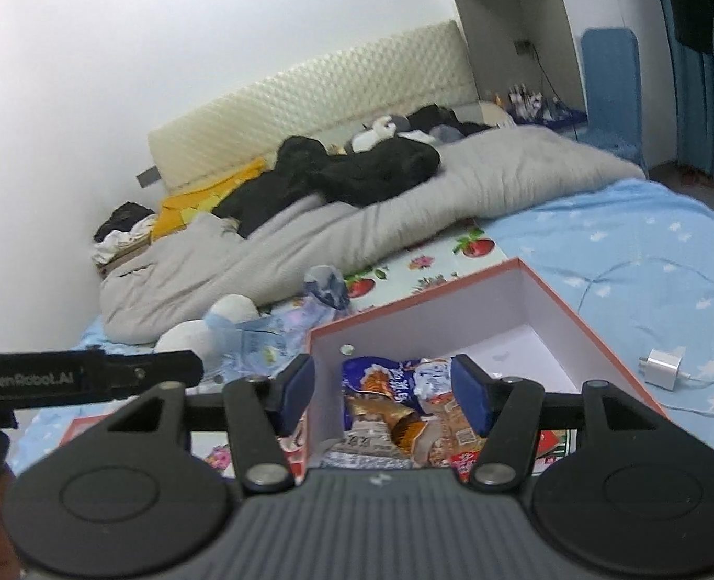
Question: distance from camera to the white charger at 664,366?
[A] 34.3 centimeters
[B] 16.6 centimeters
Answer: A

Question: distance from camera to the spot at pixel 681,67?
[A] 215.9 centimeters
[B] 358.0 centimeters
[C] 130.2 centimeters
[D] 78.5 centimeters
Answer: C

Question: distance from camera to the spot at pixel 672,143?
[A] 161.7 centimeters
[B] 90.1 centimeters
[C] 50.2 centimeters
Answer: A

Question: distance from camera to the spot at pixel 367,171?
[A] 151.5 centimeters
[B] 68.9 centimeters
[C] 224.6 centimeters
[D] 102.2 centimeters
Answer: D

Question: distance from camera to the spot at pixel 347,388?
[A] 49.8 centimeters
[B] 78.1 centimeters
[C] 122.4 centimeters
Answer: A

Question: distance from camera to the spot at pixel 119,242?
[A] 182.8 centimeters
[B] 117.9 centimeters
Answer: A

